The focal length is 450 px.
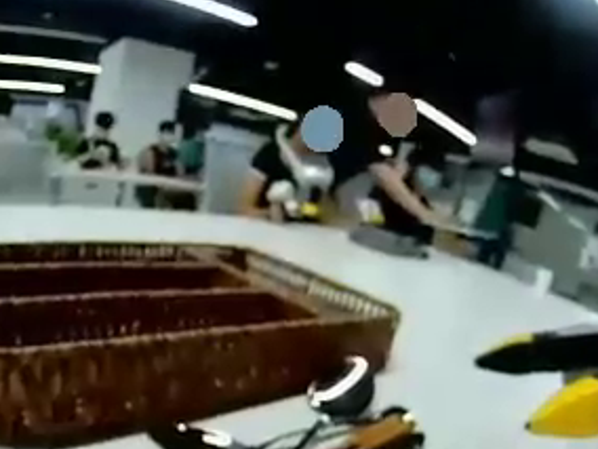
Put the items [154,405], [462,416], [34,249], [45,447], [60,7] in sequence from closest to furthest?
[45,447] < [154,405] < [462,416] < [34,249] < [60,7]

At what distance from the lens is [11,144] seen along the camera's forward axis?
1.763 m

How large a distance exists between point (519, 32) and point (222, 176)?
2.781 metres

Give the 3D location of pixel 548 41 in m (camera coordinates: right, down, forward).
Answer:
(1.983, -1.579, 2.955)

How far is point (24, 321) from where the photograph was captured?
0.232 m

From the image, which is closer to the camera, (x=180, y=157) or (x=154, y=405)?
(x=154, y=405)

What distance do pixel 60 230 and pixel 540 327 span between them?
911 mm

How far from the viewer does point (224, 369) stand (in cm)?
24.5

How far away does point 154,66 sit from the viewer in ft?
12.594

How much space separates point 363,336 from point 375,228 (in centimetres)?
101.8

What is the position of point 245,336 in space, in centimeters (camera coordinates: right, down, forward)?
(-3.1, 6.5, 25.3)

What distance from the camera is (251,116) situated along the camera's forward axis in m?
4.312

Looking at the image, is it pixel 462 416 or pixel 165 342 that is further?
pixel 462 416

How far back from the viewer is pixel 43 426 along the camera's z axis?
170 millimetres

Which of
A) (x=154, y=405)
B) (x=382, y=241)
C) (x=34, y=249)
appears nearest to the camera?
(x=154, y=405)

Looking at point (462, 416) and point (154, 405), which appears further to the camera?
point (462, 416)

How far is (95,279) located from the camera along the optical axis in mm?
344

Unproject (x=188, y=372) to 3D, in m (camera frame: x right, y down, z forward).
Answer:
(-0.060, 0.080, 0.229)

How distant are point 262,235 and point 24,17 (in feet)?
12.801

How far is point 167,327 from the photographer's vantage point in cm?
30.8

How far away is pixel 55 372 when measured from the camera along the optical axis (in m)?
0.173

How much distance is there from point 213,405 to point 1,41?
4687 millimetres

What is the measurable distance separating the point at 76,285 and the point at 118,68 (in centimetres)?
390.5
